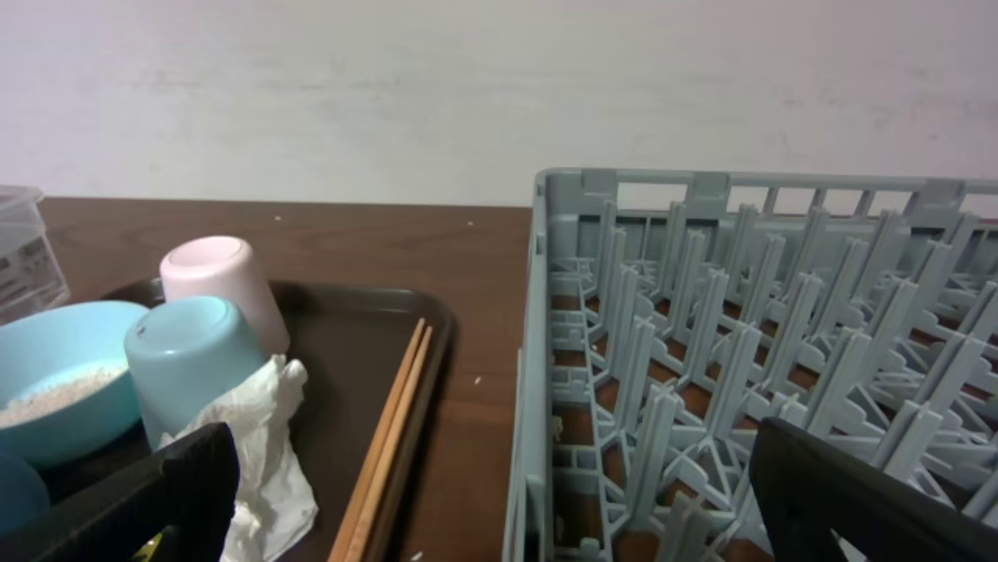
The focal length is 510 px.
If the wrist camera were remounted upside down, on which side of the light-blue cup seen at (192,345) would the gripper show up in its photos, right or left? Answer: left
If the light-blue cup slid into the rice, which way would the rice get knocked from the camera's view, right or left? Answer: left
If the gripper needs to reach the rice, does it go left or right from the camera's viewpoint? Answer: left
